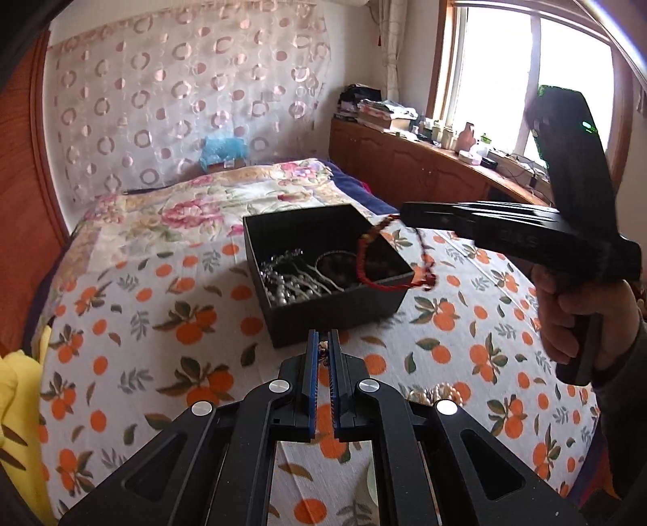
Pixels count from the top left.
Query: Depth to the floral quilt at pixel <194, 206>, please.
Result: Depth: 95.9 cm.
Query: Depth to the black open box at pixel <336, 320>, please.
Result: Depth: 20.4 cm.
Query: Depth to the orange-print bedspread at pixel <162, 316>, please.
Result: Depth: 20.8 cm.
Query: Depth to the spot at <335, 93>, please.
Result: Depth: 177.6 cm.
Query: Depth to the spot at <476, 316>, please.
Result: Depth: 25.0 cm.
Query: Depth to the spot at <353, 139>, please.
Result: Depth: 182.7 cm.
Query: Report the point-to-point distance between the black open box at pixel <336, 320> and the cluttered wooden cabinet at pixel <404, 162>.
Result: Roughly 157.7 cm.
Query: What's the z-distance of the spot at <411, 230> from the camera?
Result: 37.2 cm, roughly.
